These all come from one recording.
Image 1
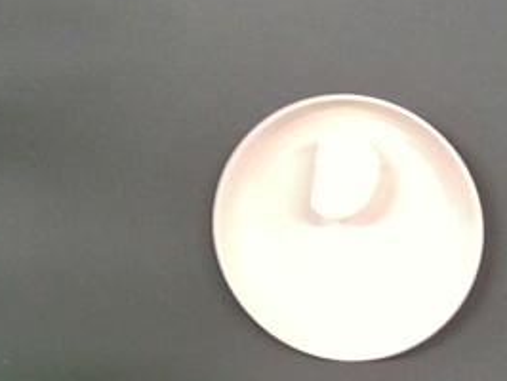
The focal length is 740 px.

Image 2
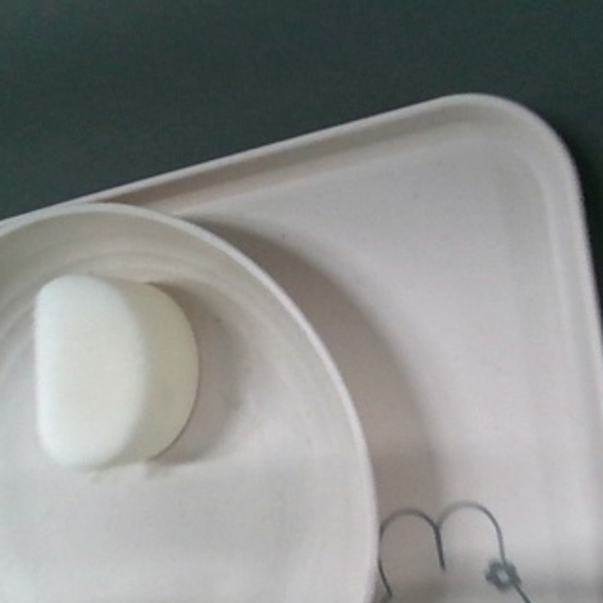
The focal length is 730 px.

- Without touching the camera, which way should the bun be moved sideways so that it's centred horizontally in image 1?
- Left
